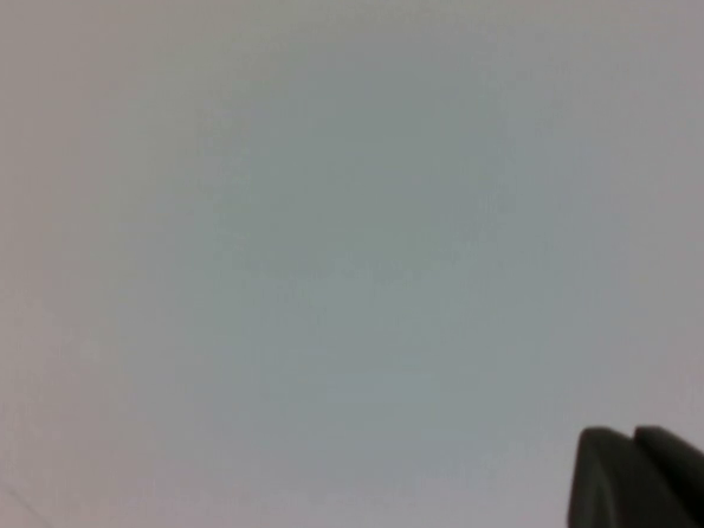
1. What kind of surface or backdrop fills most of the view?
A plain, pale grey surface with no clear markings fills most of the view.
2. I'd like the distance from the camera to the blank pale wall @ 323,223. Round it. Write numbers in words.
Twenty-one inches
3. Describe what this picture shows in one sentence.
The picture shows a mostly empty, pale grey surface with dark, rounded tips, probably the gripper's, poking in at the bottom right corner.
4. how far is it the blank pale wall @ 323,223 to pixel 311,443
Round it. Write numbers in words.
Seven inches
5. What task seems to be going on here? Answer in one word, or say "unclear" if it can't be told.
Unclear
